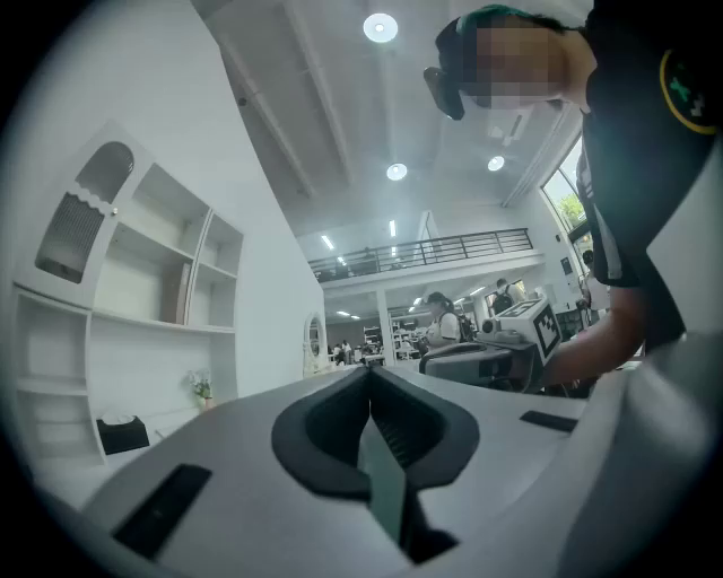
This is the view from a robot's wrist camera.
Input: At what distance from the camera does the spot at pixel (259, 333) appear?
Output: Around 126.2 cm
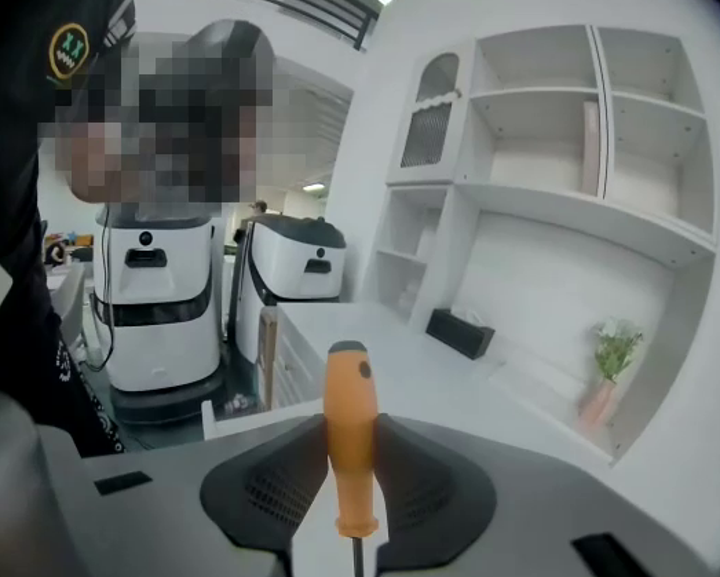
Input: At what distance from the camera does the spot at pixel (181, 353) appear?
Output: Around 71.3 cm
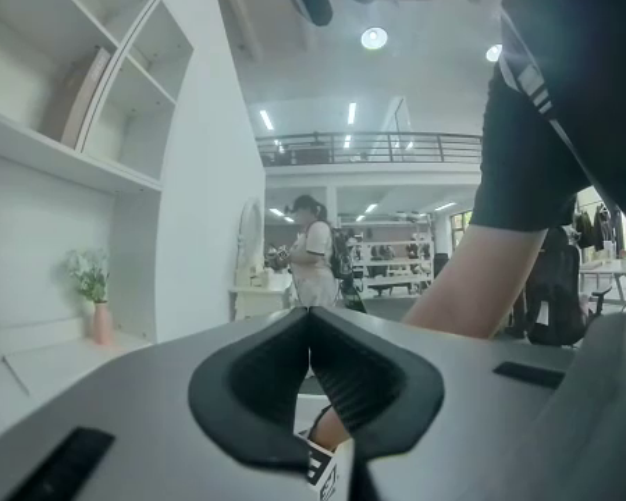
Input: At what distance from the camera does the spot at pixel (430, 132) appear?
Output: Around 428.2 cm
